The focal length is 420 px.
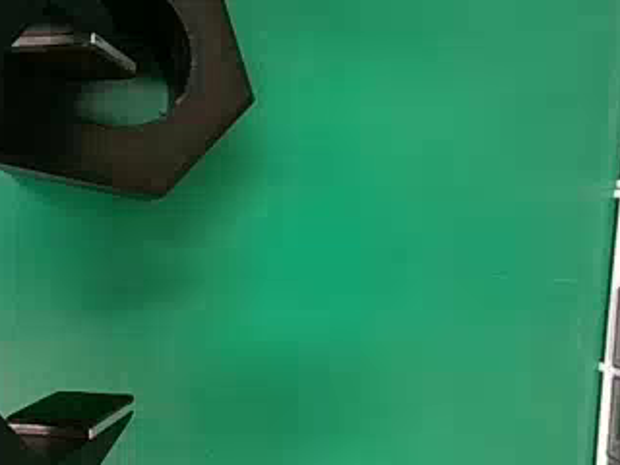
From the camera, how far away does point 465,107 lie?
1.037 ft

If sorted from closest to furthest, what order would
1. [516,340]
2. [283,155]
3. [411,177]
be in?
1. [283,155]
2. [411,177]
3. [516,340]

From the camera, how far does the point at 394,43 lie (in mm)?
302

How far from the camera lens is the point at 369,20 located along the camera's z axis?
0.298 meters

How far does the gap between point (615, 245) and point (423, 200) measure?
204 mm

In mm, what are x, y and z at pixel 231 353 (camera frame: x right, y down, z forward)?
(-50, 78, 274)

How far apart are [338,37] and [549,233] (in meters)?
0.232

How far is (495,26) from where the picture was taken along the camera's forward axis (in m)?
0.323

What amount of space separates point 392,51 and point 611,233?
261 mm

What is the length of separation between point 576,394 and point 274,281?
29.4 cm

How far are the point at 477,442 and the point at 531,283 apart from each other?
0.136 m

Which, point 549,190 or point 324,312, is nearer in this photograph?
point 324,312

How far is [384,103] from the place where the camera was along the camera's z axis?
0.300 metres

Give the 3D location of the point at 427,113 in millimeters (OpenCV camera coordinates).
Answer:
(88, -89, 308)

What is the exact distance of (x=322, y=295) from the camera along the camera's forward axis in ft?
0.947

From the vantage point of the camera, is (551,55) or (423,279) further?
(551,55)

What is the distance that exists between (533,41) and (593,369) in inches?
11.57

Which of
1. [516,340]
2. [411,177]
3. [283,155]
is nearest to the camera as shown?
[283,155]

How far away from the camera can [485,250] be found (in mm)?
319

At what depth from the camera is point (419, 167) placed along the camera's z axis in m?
0.306

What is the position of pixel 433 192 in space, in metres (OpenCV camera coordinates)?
(0.092, -0.030, 0.309)

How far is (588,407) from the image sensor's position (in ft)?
1.179

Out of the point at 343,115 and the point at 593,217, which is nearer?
the point at 343,115
